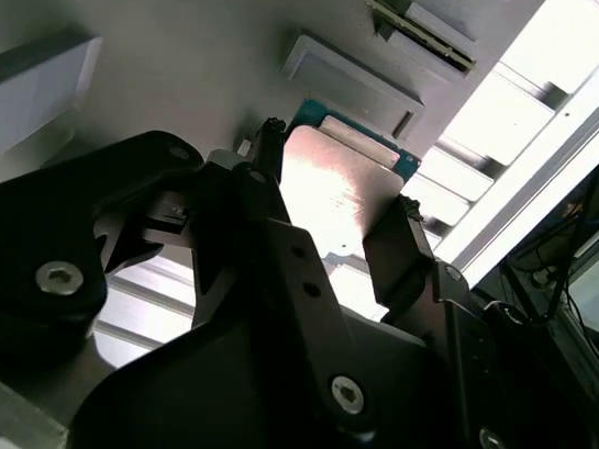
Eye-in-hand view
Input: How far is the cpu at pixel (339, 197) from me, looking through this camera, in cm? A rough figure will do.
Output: 15 centimetres.
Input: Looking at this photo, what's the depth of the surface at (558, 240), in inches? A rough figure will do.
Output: 46 inches.
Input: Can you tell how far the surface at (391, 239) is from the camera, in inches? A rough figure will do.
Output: 6 inches.
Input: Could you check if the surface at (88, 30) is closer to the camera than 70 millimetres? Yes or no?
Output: No.
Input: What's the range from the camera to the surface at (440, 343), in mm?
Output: 90 millimetres.
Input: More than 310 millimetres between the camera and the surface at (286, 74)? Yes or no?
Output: No.
